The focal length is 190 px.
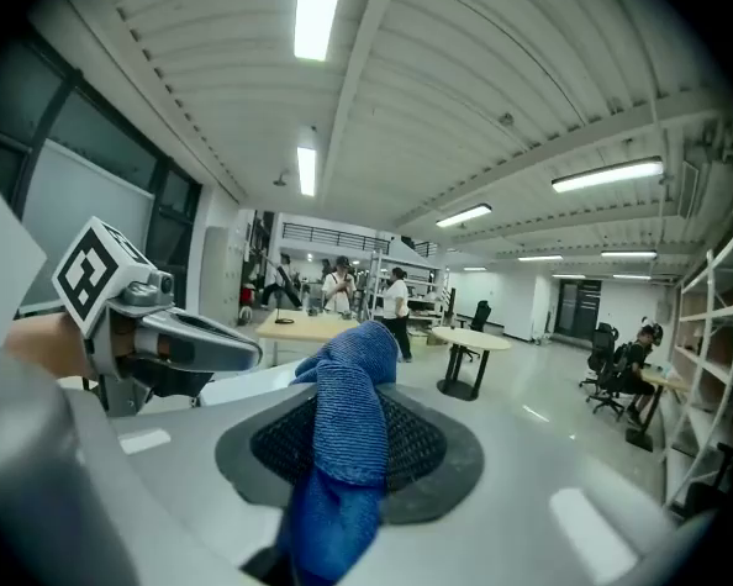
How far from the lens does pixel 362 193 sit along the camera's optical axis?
3128 mm

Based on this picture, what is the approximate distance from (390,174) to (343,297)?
6.324 feet

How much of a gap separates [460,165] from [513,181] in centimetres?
80.8

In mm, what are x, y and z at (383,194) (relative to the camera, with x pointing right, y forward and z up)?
(313, 3106, 1784)

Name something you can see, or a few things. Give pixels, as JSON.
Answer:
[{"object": "blue cloth", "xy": [353, 390]}]

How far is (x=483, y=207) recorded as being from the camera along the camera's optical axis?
2.24 m

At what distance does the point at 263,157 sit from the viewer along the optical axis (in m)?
2.08

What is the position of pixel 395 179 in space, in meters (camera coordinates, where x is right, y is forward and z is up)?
(0.458, 2.563, 1.738)

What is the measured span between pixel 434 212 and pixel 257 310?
459.5 centimetres

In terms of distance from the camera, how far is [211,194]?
2.25m

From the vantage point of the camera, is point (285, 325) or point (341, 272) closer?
point (285, 325)

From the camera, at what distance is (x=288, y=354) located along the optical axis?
8.145 ft

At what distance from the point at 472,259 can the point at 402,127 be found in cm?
478.9

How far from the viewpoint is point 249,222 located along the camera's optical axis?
420.8 centimetres

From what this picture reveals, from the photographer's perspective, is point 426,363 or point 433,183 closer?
point 433,183

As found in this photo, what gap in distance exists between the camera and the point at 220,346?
0.14 m

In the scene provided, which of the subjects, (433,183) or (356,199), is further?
(356,199)

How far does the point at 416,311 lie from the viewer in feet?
14.90
